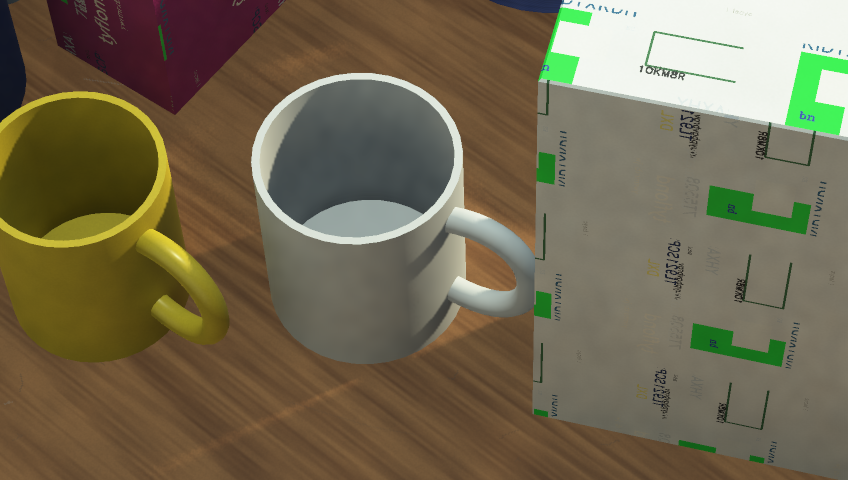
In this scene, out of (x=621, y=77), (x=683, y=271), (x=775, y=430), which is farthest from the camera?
(x=775, y=430)

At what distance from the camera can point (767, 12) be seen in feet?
2.439

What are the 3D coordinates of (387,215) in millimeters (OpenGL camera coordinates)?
(-14, 10, -950)

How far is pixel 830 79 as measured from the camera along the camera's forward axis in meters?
0.728

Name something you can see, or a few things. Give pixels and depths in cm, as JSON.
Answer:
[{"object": "mug", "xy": [372, 186], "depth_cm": 94.7}]

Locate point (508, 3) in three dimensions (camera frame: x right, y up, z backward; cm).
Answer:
(3.6, 9.9, -100.6)

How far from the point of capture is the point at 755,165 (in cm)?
73.8

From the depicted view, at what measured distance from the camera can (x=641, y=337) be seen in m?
0.837

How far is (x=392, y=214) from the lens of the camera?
95.0 centimetres

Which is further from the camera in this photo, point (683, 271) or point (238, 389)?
point (238, 389)

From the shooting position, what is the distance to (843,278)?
0.776 meters

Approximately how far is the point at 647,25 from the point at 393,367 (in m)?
0.224

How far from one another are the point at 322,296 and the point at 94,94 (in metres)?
0.114

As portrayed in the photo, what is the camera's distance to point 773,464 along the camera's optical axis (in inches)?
34.86

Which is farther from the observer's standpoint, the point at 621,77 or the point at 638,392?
the point at 638,392

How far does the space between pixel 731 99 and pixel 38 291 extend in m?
0.291

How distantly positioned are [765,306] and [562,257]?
7.0 cm

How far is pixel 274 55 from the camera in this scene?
1.002 meters
